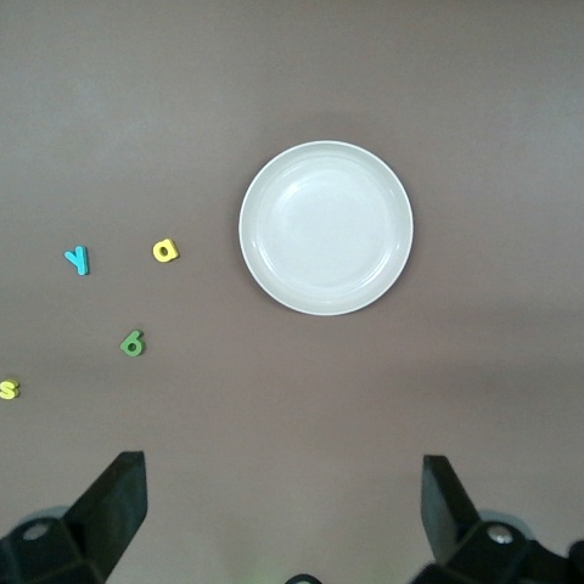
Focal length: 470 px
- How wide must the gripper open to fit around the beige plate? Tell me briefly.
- Maybe 20.0 cm.
